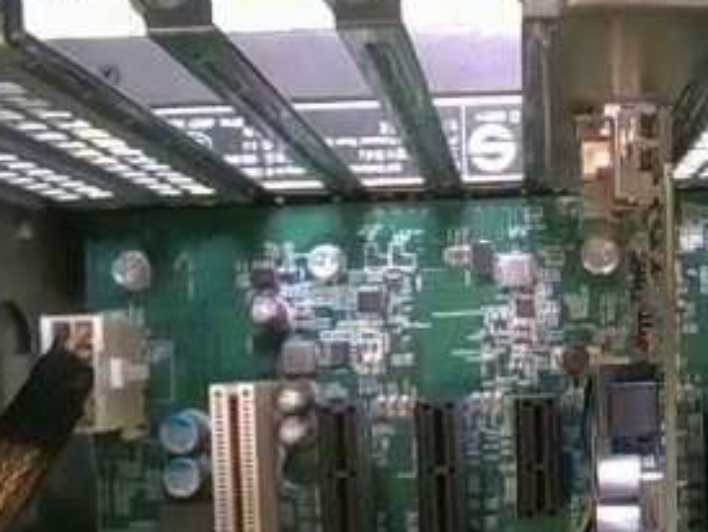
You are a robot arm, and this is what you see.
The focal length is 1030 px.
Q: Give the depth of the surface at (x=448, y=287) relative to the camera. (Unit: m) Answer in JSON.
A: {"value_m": 0.217}
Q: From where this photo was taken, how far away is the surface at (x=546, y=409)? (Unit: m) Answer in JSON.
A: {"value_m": 0.204}
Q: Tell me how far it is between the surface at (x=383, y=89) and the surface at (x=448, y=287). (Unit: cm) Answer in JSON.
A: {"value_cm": 8.0}
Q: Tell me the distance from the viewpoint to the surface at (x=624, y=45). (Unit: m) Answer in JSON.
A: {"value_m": 0.124}
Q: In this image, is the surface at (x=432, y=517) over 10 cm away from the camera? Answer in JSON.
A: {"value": true}
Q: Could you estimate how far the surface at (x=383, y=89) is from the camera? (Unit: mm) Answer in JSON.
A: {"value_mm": 145}
